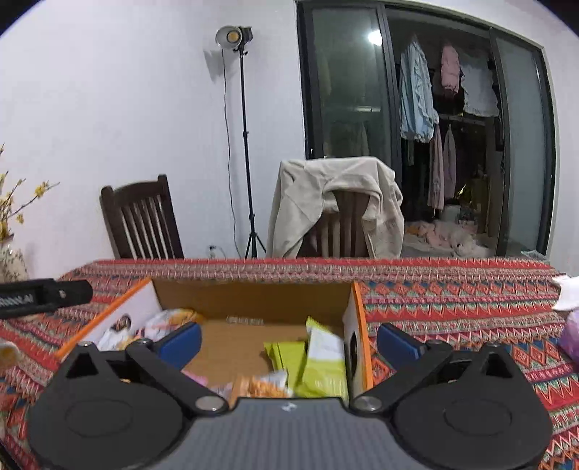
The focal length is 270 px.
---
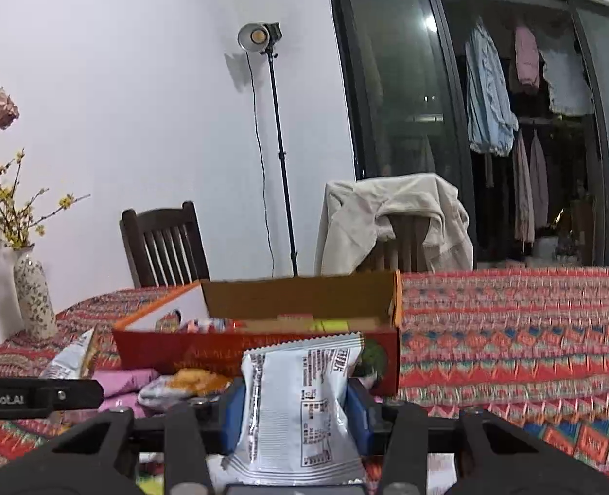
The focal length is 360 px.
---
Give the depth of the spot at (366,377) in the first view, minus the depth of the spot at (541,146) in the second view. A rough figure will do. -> -99 inches.
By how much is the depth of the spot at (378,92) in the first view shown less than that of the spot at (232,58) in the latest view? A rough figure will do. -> 10 inches.
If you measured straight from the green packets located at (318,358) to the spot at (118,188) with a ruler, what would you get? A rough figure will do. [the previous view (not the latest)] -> 36 inches.
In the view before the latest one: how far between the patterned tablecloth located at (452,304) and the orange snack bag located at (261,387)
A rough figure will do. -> 14 inches.
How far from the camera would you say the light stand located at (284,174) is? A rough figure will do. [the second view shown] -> 78 inches.
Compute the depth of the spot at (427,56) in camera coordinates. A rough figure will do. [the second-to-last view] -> 71 inches.
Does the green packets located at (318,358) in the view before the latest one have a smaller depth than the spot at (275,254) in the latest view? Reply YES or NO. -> YES.
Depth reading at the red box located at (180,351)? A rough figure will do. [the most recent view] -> 14 inches.
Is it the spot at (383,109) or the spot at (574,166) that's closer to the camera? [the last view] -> The spot at (383,109).
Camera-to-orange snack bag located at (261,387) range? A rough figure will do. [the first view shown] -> 8 inches.
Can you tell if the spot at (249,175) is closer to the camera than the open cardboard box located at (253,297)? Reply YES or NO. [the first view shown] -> NO.
